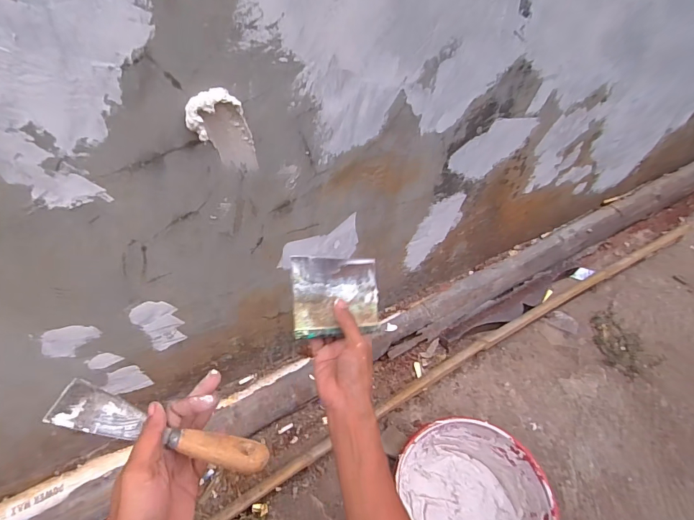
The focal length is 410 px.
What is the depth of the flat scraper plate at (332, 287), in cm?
47.5
